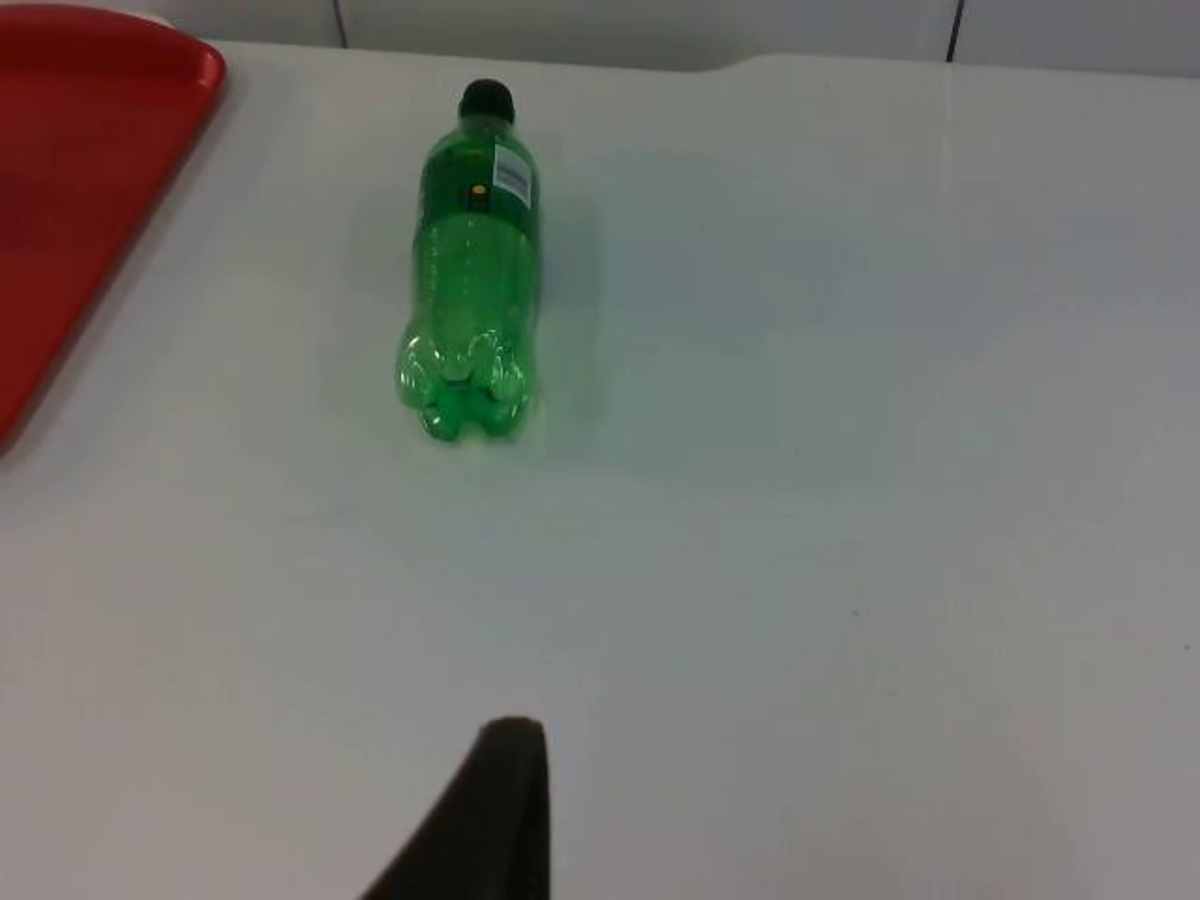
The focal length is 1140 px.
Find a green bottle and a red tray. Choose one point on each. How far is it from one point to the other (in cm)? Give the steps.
Green bottle: pixel (464, 364), depth ≈ 48.9 cm
Red tray: pixel (105, 92), depth ≈ 71.5 cm
Gap across the image ≈ 31.2 cm
Depth gap = 71.5 − 48.9 = 22.6 cm
Distance = √(gap across the image² + depth gap²) = √(31.2² + 22.6²) = 38.5 cm
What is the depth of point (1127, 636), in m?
0.445
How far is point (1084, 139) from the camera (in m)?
0.659
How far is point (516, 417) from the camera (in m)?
0.513
